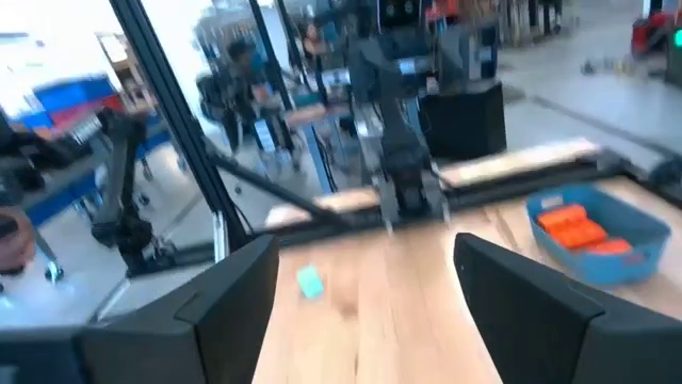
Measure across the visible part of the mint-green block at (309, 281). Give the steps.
Actual size ≈ 5.1 cm
Edges: (303, 267), (316, 297)
Size in the image = √((316 - 303)² + (297 - 267)²) = 33 px
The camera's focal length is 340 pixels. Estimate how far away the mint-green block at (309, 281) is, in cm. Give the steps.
Depth = focal length · actual size / size in the image = 340 · 5.1 / 33 = 52.5 cm
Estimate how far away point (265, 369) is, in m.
0.448
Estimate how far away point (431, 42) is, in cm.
38.0
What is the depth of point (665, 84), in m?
3.028
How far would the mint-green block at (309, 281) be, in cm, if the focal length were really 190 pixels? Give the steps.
Depth = focal length · actual size / size in the image = 190 · 5.1 / 33 = 29.4 cm
